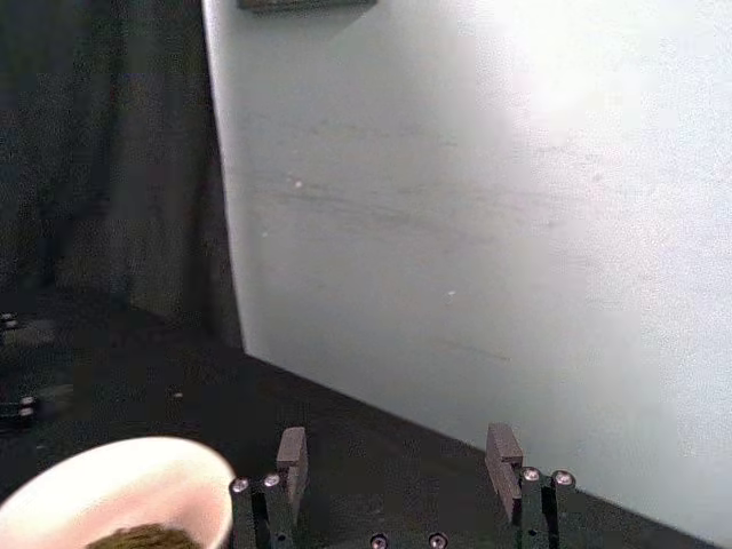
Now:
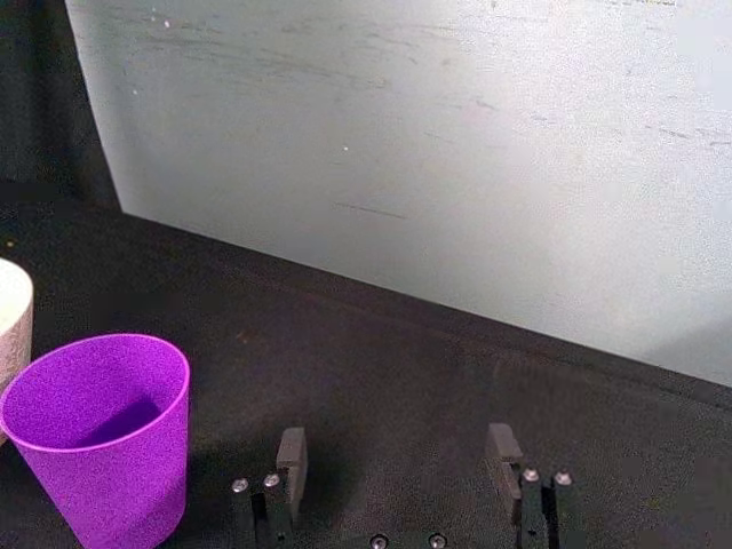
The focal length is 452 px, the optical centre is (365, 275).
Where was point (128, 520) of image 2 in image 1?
out of view
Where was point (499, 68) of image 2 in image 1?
[603, 232]
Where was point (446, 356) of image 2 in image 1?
out of view
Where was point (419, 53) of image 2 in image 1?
[524, 216]
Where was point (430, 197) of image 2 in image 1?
[535, 343]
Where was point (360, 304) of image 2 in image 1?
[486, 478]
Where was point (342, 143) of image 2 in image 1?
[448, 288]
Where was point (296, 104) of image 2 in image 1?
[407, 253]
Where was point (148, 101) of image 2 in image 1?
[275, 242]
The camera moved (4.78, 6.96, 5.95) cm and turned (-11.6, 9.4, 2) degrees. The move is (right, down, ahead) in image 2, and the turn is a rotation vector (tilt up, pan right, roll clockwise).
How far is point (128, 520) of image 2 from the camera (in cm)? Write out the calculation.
Same point in image 1: out of view, so can't triangulate
Depth ≈ 18.0 cm
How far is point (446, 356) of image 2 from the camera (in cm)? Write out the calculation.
Same point in image 1: out of view, so can't triangulate
Depth ≈ 34.6 cm
